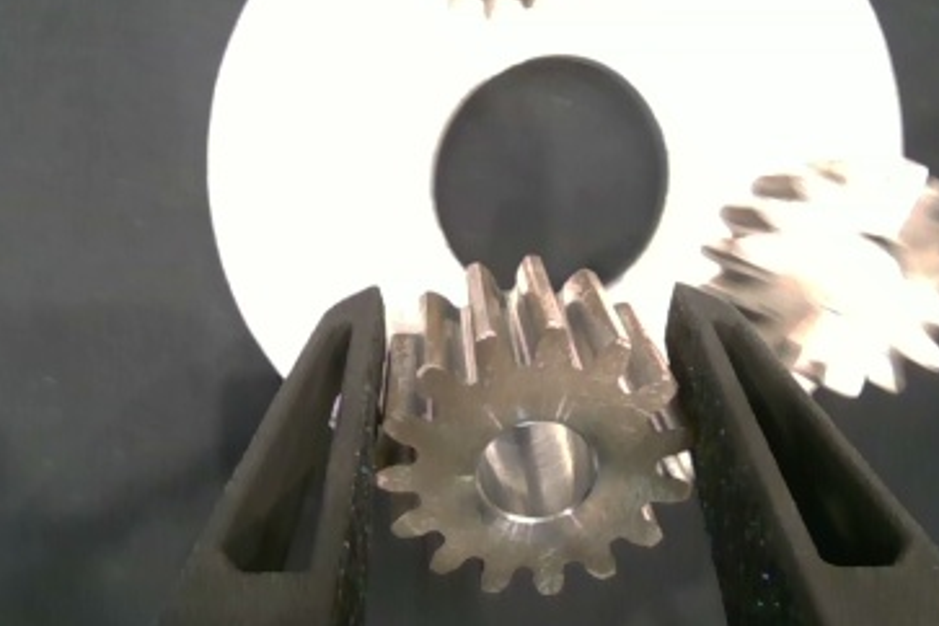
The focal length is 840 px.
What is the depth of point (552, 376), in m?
0.103
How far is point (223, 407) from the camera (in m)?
0.192
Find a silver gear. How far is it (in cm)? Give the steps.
Position in the image: (528, 394)
Opposite edges: (384, 418), (683, 432)
Size in pixels = √((683 - 384)² + (432 - 418)²) = 299 px
Actual size ≈ 3.8 cm
Distance = focal length × actual size / size in pixels = 840 × 3.8 / 299 = 10.7 cm
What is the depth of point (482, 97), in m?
0.179
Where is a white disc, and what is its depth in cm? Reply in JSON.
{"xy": [707, 1], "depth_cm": 17.4}
